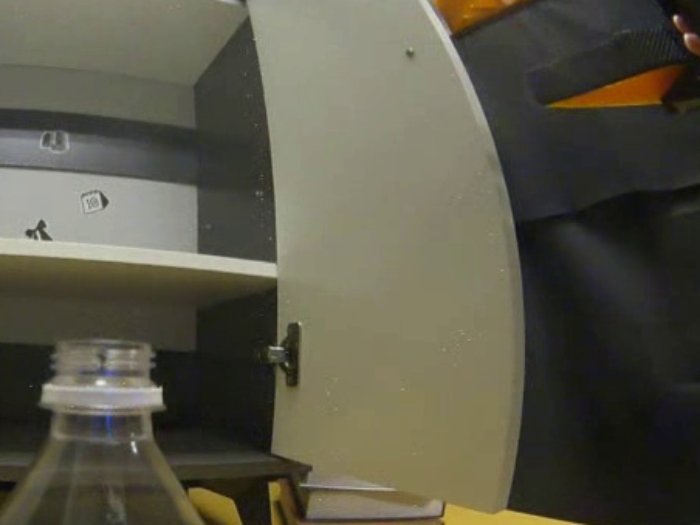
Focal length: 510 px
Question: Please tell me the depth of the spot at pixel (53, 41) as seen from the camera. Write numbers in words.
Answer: Five hundred sixty-nine millimetres

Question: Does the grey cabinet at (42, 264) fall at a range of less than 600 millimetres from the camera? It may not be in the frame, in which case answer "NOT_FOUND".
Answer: Yes

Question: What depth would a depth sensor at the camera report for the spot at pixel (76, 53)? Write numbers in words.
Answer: Six hundred twelve millimetres

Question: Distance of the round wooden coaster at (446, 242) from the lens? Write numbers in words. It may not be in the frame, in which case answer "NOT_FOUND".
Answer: NOT_FOUND

